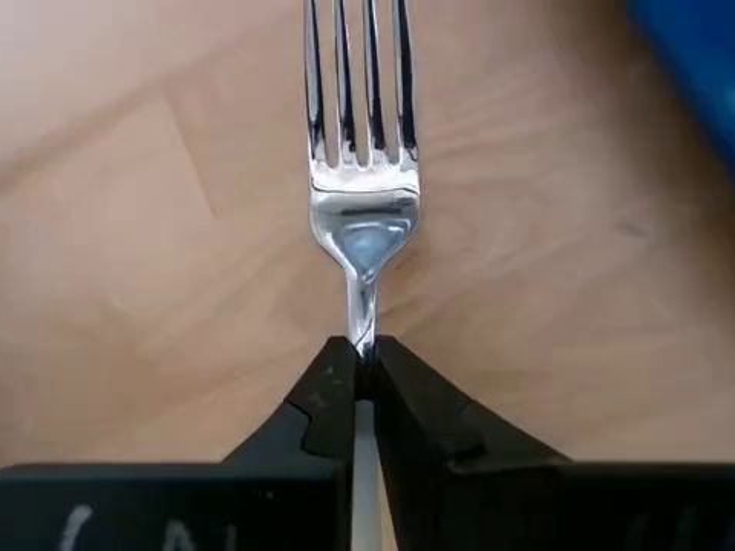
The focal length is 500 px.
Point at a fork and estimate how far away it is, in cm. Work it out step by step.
Pixel: (363, 192)
Edge pixels: (311, 184), (419, 180)
Apparent span = sqrt((419 - 311)^2 + (184 - 180)^2) = 108 px
Real span ≈ 2.5 cm
Distance = focal length * real span / apparent span = 500 * 2.5 / 108 = 11.6 cm
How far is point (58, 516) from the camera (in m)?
0.04
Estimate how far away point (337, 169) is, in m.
0.12
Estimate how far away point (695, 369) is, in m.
0.12
